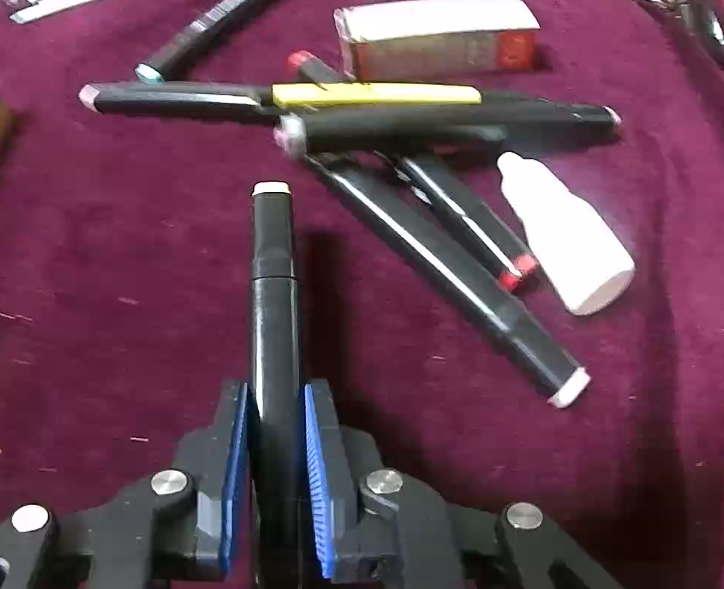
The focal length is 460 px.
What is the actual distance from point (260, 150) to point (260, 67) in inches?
2.52

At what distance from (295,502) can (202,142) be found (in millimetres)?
165

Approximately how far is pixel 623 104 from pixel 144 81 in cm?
25.5

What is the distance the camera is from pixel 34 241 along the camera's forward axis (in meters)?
0.180

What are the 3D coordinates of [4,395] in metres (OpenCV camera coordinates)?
(-0.148, 0.046, 0.146)

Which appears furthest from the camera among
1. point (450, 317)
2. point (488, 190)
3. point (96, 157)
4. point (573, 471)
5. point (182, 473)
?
point (96, 157)

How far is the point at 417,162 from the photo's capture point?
16.2 centimetres

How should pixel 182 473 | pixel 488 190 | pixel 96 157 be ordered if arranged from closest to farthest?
1. pixel 182 473
2. pixel 488 190
3. pixel 96 157

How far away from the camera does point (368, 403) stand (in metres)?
0.141

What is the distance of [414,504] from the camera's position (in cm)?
7.7

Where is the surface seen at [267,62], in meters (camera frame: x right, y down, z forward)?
(-0.047, -0.125, 0.219)

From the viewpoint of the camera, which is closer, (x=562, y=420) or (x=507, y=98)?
(x=562, y=420)

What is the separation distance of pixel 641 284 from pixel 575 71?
12.1cm

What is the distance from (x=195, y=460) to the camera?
85 mm

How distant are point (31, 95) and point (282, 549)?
1.082 feet

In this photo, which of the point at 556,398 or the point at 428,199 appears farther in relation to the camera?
the point at 428,199

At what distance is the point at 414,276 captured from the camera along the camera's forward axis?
0.521ft

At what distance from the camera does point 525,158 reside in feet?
0.578

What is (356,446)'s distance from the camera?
9.6 cm

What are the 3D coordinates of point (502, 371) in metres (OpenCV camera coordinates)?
(0.046, 0.025, 0.142)

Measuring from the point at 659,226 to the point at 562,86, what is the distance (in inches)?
3.36

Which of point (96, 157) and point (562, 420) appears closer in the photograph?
point (562, 420)

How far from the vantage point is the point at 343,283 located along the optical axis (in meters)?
0.160
